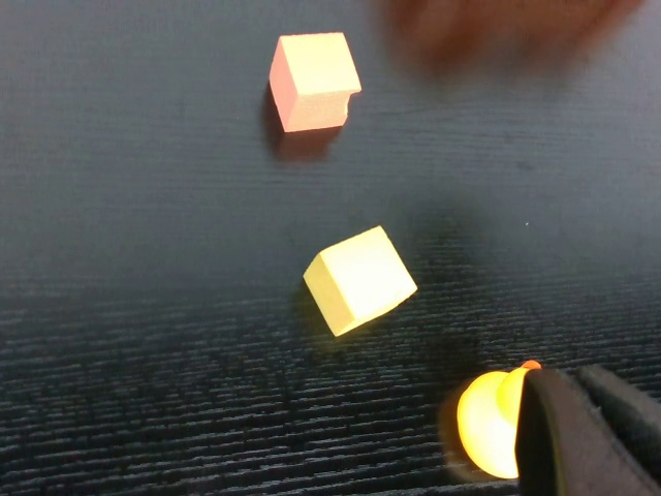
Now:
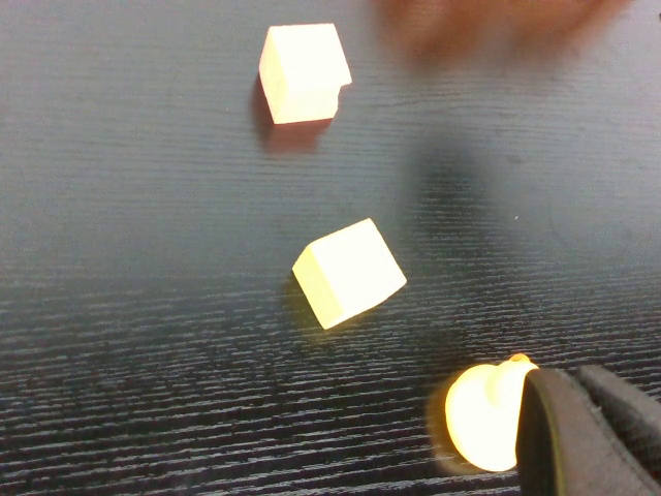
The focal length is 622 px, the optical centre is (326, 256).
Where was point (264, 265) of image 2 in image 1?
[275, 272]
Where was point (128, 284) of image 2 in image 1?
[141, 293]
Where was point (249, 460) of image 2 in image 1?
[261, 467]
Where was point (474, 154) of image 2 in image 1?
[484, 161]
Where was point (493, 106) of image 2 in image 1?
[502, 113]
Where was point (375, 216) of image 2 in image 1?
[385, 224]
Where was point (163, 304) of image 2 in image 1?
[176, 312]
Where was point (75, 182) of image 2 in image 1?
[89, 192]
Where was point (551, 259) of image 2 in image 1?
[562, 266]
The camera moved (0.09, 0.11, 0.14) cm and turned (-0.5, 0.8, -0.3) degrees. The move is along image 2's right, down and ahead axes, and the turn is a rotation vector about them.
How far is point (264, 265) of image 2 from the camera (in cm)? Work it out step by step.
Match in image 1: (275, 272)
Lens distortion: small
Corrected for the turn = (275, 272) rotated by (0.5, -0.8, 0.3) degrees = (266, 266)
Parallax in x = 266 - 264 = 2 px, too small to triangulate
Depth ~ 32.3 cm
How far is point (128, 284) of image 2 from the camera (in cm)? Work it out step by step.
Match in image 1: (141, 293)
Lens distortion: small
Corrected for the turn = (141, 293) rotated by (0.5, -0.8, 0.3) degrees = (131, 287)
Parallax in x = 131 - 128 = 3 px, too small to triangulate
Depth ~ 30.0 cm
